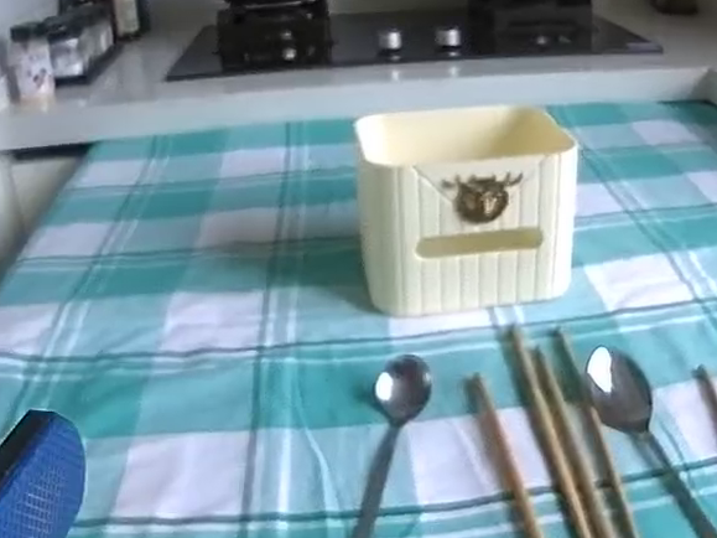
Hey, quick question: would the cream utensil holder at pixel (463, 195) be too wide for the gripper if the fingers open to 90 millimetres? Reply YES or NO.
YES
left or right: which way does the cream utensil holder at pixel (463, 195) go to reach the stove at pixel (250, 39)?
left
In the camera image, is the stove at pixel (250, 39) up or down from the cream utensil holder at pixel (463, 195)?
up
